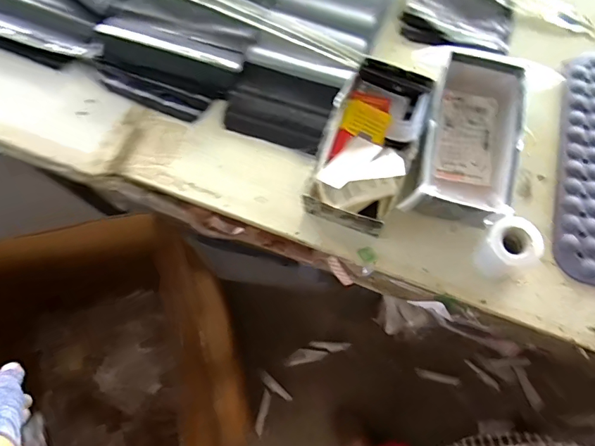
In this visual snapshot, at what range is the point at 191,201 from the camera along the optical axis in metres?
0.572

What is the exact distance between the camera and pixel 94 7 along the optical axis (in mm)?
620

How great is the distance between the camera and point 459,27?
0.612 metres

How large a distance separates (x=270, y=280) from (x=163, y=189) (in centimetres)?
77.8

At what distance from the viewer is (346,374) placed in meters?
1.284

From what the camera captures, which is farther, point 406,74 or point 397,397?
point 397,397

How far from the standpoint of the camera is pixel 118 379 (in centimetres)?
132.7

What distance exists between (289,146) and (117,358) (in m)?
1.046

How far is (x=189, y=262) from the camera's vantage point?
39.53 inches

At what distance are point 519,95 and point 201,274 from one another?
0.770m

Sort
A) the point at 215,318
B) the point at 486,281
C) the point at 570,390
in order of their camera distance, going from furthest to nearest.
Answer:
1. the point at 570,390
2. the point at 215,318
3. the point at 486,281

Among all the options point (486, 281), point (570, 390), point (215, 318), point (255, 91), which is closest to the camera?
point (486, 281)

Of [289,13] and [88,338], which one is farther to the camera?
[88,338]

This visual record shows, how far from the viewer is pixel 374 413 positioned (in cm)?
124.8

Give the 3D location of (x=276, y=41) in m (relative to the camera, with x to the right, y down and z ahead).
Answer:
(-0.028, -0.250, 0.598)

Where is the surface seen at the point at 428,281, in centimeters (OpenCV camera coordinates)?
(16.3, 7.2, 52.7)

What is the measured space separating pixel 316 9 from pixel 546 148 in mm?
372

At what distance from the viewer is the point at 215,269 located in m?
1.290

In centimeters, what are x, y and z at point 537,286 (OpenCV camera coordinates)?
(29.6, 7.9, 51.5)

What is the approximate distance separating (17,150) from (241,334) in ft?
2.775

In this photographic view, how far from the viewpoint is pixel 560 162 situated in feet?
1.820

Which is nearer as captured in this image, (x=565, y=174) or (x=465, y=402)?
(x=565, y=174)

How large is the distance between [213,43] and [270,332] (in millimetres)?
918
